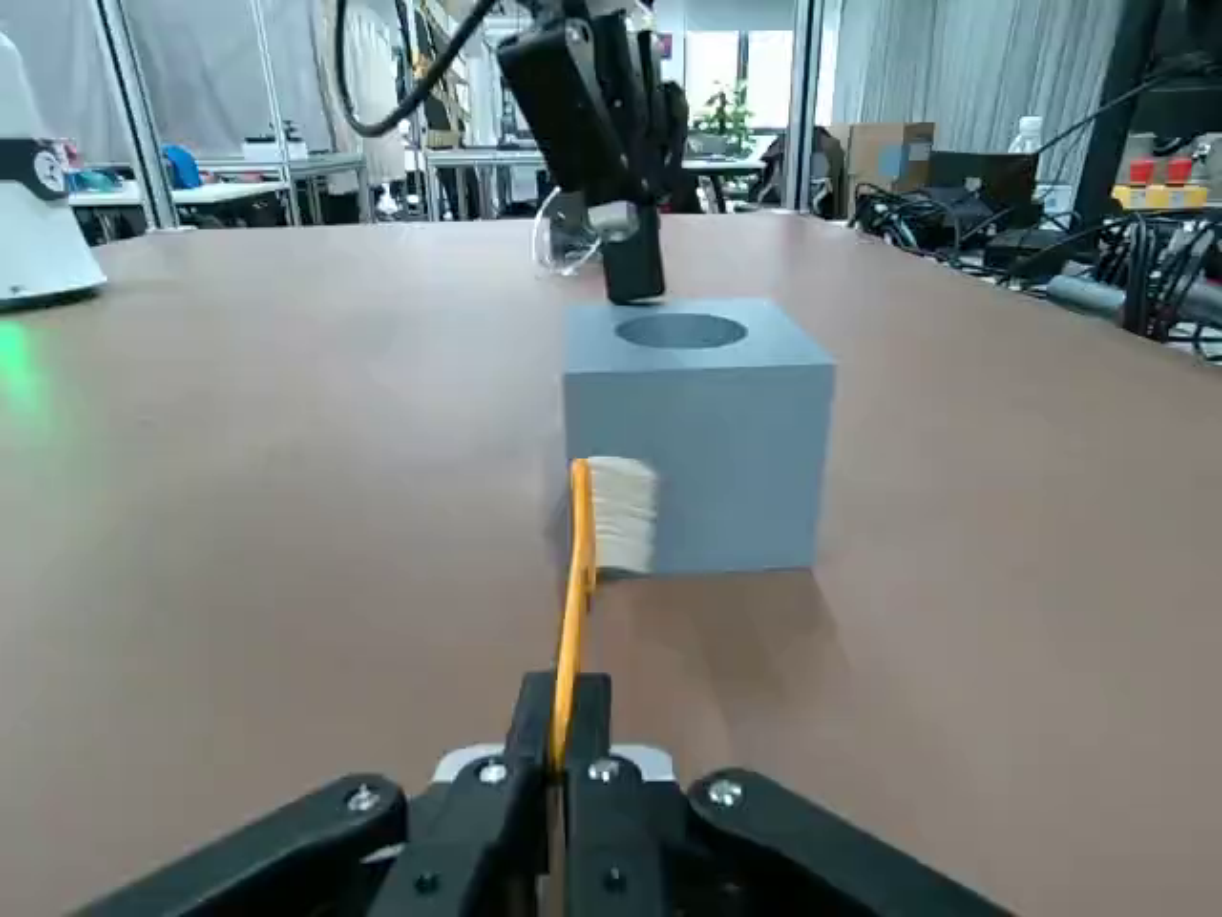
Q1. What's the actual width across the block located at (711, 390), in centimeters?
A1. 8.6 cm or so.

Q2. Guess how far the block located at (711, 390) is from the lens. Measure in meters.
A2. Its depth is about 0.235 m.

